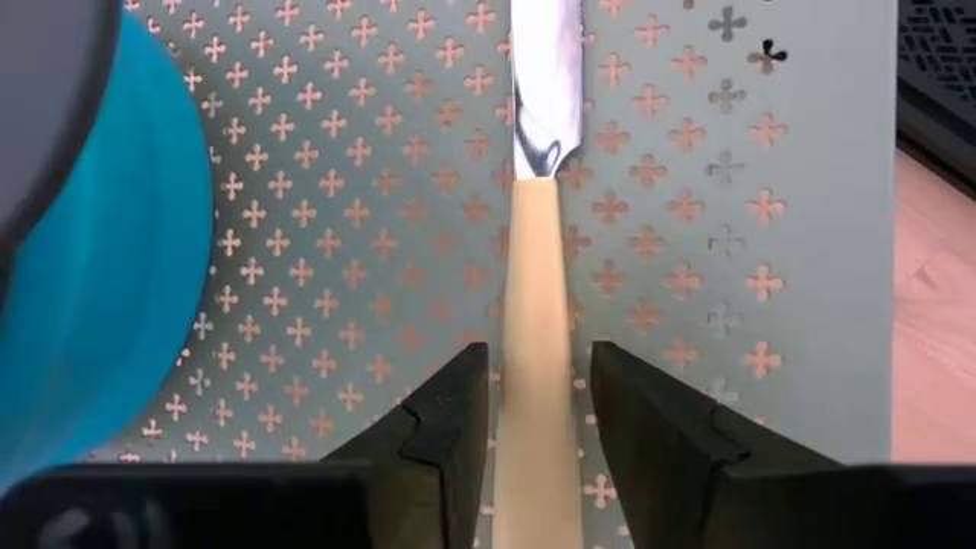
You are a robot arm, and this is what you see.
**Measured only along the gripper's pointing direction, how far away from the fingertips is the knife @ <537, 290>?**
Approx. 0.6cm.

